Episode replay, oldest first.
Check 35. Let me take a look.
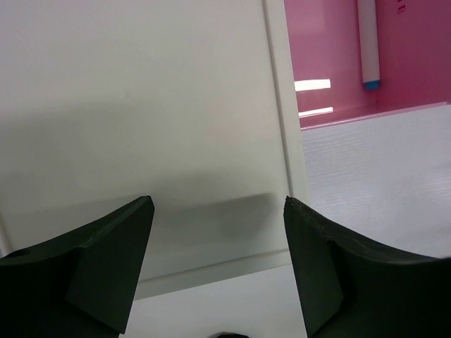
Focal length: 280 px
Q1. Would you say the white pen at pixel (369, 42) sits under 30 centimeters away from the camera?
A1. yes

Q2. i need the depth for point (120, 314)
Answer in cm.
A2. about 10.9 centimeters

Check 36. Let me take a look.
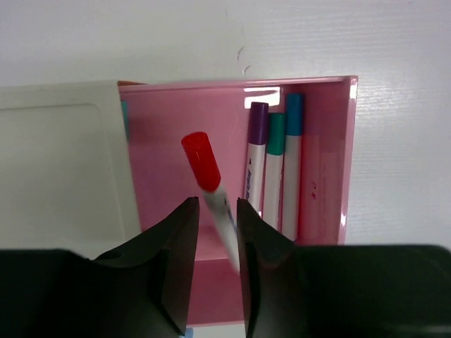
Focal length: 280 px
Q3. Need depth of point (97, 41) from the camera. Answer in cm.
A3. about 26.5 centimeters

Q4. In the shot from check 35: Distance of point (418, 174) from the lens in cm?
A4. about 34.8 centimeters

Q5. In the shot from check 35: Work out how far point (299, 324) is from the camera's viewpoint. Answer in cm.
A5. about 36.4 centimeters

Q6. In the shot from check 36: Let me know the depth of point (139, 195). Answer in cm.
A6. about 21.5 centimeters

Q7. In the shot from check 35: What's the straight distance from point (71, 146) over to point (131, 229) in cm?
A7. about 5.9 centimeters

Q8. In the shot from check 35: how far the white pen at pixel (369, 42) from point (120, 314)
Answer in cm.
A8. about 25.8 centimeters

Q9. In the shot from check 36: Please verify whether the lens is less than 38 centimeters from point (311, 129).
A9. yes

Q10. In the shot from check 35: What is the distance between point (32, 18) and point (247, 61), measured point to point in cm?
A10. about 10.6 centimeters

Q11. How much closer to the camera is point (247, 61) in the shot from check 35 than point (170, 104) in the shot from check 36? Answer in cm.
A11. 5.2 centimeters

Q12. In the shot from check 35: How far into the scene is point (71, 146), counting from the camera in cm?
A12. about 14.3 centimeters

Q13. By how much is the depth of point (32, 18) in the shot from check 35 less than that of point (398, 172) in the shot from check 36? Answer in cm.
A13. 17.2 centimeters

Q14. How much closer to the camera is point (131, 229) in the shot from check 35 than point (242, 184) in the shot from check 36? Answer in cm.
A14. 9.8 centimeters

